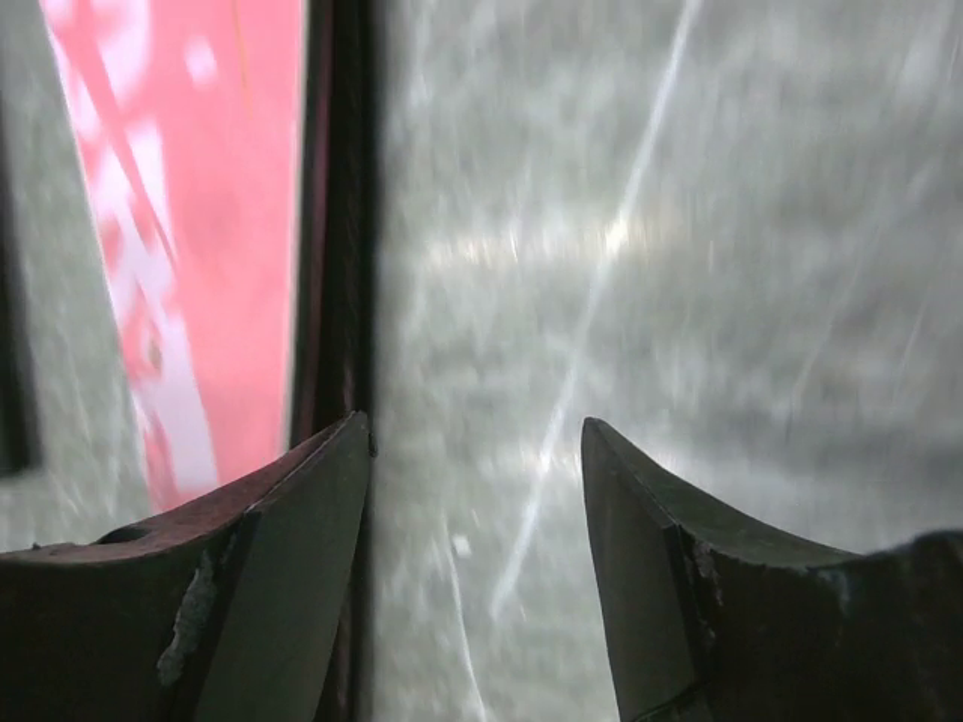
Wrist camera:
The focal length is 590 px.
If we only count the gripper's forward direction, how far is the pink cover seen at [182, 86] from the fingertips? 18.0 centimetres.
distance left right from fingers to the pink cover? Left by 13.6 centimetres.
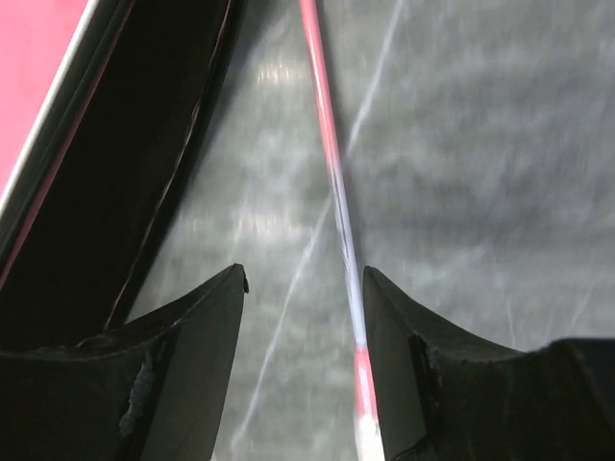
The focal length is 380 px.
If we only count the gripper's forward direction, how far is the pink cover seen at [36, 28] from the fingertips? 11.5 centimetres.
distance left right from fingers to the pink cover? Left by 13.5 centimetres.
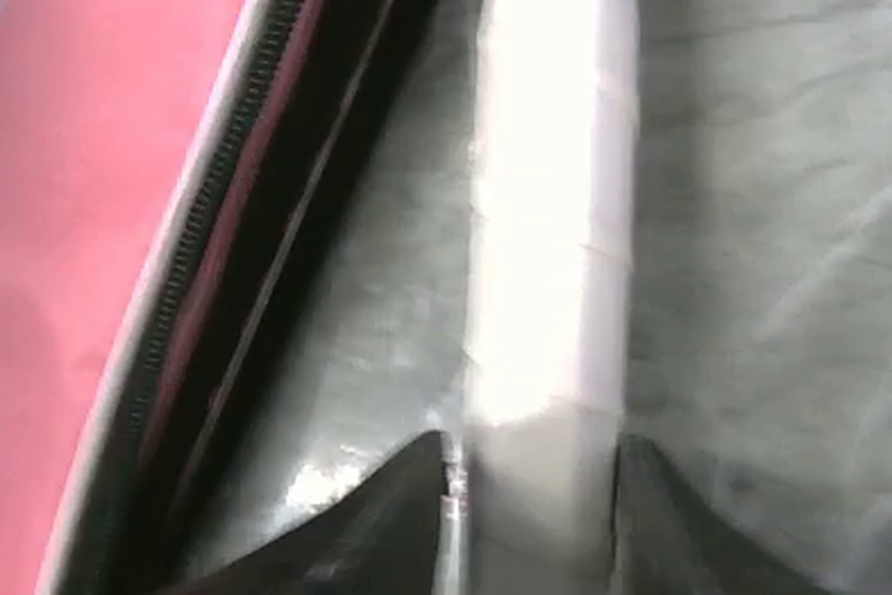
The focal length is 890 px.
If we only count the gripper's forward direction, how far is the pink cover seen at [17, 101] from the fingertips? 6.8 centimetres.
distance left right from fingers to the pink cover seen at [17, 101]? Left by 10.5 centimetres.
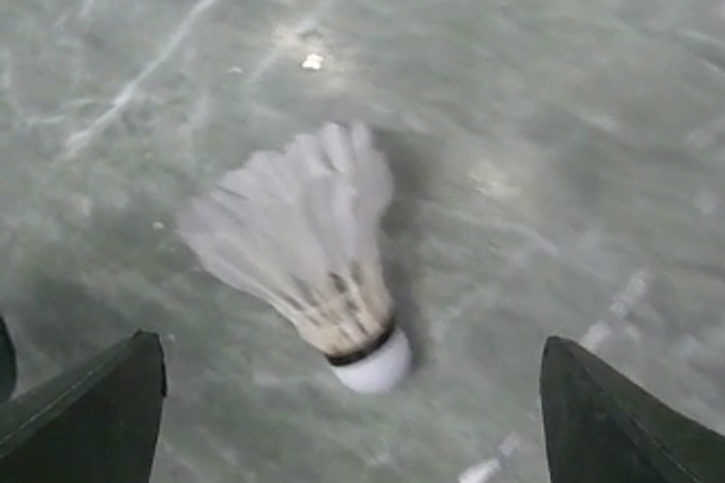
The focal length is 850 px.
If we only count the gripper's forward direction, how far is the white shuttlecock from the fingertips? 9.2 centimetres.
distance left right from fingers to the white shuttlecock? Left by 2.3 centimetres.
